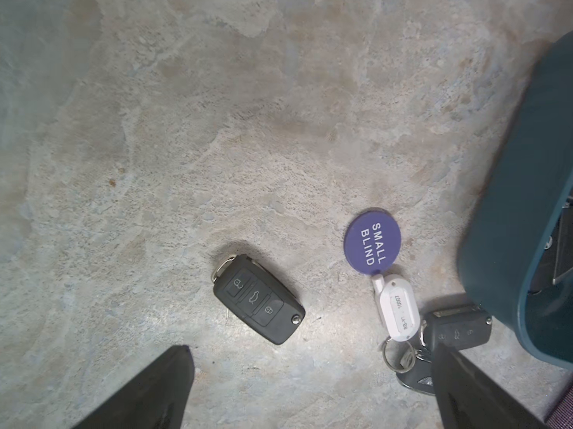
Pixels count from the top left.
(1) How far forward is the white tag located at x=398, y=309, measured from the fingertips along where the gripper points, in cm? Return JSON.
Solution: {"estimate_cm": 8.6}
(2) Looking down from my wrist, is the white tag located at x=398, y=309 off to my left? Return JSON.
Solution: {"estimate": false}
